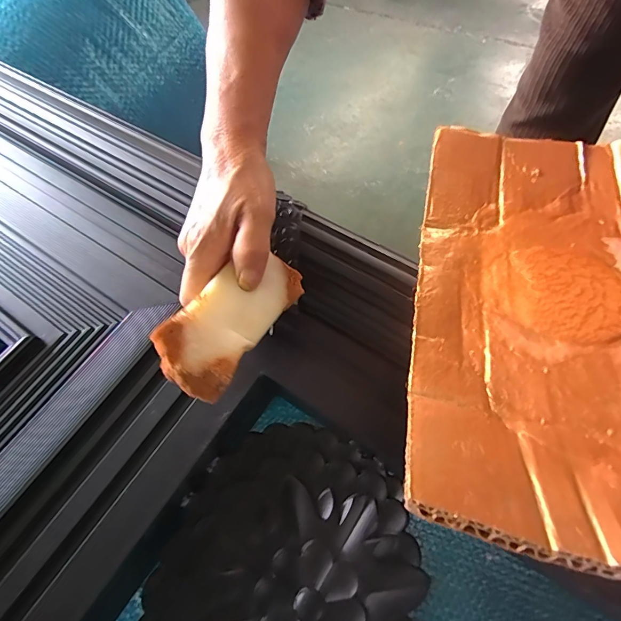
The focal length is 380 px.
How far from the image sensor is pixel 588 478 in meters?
0.096

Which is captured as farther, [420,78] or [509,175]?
[420,78]

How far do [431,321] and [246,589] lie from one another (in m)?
0.239

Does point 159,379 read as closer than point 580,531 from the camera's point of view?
No

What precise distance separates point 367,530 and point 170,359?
18.3 cm

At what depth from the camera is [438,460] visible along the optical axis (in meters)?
0.097

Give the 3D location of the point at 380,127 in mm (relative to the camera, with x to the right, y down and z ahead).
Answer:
(201, -524, 1094)

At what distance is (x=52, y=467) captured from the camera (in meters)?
0.269

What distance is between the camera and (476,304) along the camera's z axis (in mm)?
139

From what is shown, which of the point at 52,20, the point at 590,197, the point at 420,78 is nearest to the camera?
the point at 590,197

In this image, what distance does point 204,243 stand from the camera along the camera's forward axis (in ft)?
0.774

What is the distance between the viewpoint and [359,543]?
264 millimetres

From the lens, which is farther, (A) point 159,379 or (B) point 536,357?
(A) point 159,379

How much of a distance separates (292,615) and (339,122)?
1.166 meters

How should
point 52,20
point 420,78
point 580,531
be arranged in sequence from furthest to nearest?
point 420,78
point 52,20
point 580,531

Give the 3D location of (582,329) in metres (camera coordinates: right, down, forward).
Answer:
(0.090, 0.006, 0.126)

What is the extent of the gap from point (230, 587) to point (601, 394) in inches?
10.24

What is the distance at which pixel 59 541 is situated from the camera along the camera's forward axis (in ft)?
0.829

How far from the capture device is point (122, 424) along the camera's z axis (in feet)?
0.920

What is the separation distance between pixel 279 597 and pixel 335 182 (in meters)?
0.926

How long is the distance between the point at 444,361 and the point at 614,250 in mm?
85

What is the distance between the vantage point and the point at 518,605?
19.91 inches

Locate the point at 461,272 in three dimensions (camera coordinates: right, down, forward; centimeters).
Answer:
(5.8, -1.5, 14.7)
